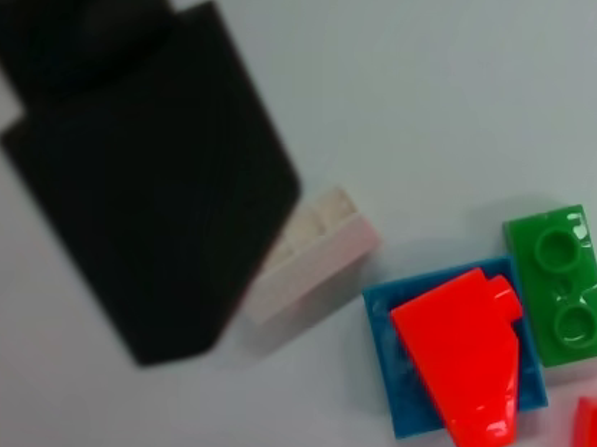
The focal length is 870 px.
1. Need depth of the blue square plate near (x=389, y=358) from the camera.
About 7.1 inches
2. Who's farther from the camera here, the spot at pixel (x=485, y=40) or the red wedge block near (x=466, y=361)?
The spot at pixel (x=485, y=40)
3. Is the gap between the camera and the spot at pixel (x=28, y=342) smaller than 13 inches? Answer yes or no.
Yes
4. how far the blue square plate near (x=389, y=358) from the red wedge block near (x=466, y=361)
About 0.8 inches
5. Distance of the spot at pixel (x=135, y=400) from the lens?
About 7.7 inches
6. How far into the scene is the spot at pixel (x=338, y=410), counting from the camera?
About 7.5 inches
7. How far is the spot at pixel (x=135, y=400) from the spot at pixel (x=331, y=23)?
About 3.7 inches
